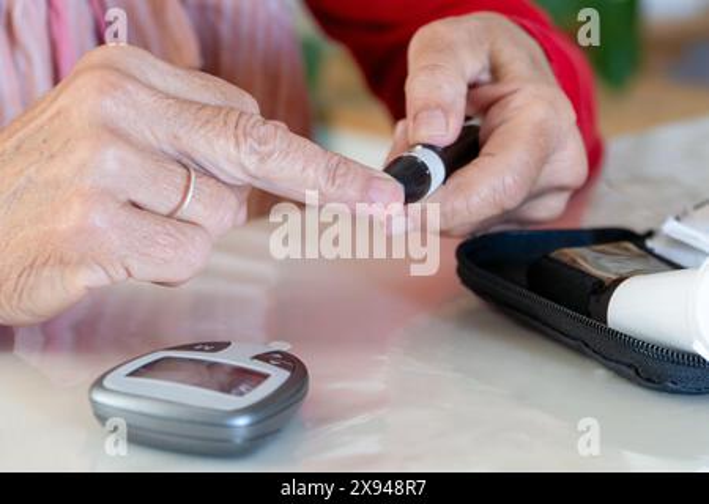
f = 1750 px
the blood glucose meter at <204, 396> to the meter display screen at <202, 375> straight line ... 16 millimeters.
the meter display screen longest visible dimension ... 44 millimeters.
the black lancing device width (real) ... 16 millimeters.
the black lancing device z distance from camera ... 677 millimeters.
